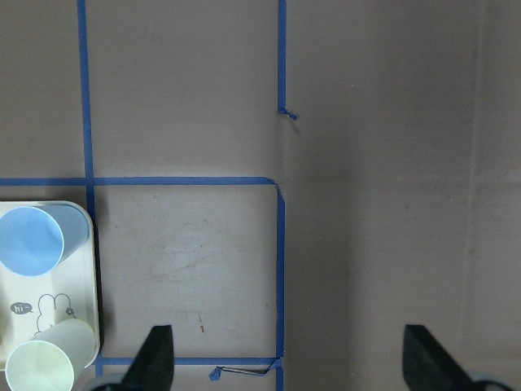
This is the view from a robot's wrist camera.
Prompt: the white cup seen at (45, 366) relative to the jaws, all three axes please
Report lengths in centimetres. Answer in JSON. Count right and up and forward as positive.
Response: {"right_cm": -28, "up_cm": -19, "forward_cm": 28}

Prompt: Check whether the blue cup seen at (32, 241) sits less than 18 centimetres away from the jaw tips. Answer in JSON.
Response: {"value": false}

